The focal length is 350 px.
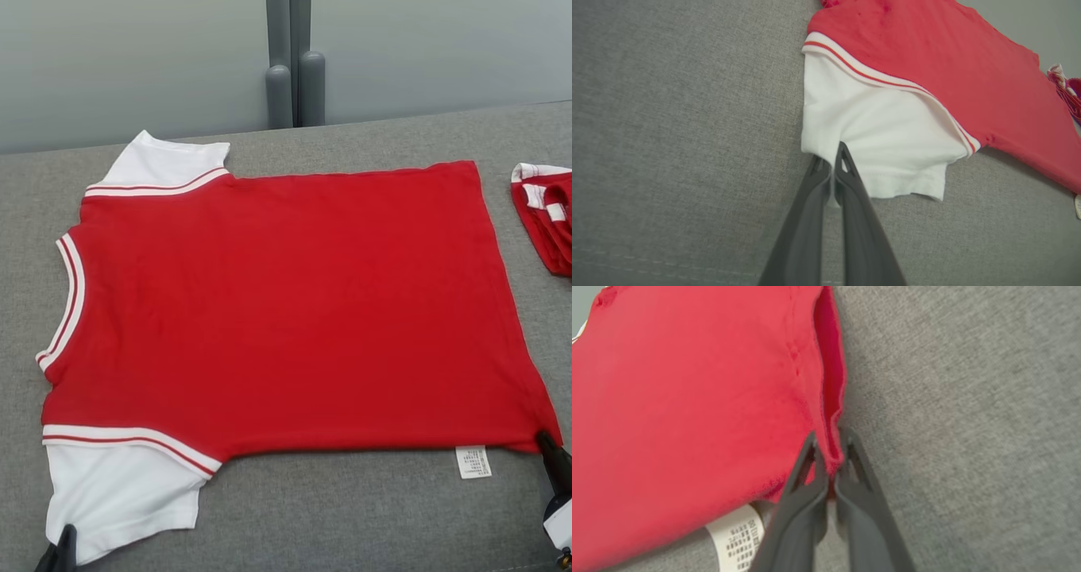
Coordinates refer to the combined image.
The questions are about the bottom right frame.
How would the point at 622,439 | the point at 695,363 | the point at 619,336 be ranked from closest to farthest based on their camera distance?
the point at 695,363 → the point at 622,439 → the point at 619,336

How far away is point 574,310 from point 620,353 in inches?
25.43

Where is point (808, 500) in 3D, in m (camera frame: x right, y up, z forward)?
(-0.004, -0.016, 0.079)

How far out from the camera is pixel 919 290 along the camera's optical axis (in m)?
0.11

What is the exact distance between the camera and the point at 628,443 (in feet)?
0.60

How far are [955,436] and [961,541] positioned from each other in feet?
0.09

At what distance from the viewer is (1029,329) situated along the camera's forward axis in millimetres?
90

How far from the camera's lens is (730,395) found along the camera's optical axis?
0.470 ft

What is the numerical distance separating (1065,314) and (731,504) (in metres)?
0.12

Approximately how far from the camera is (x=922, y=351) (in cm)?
10.5

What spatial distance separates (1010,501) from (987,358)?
0.04m

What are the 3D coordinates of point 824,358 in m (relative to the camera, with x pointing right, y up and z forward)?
(-0.001, 0.025, 0.120)

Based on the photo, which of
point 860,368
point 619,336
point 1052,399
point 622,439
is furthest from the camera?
point 619,336

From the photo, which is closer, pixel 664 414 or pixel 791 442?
pixel 791 442

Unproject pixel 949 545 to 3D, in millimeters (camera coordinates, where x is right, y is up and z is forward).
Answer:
(31, -29, 90)

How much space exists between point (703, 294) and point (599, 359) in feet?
0.43

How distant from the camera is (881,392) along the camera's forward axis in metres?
0.11

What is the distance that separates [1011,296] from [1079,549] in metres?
0.07

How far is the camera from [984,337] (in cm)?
9.6

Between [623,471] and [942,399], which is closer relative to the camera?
[942,399]

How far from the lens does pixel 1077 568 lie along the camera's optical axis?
7.6cm

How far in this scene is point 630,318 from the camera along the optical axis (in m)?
0.24

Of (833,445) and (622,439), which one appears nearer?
(833,445)
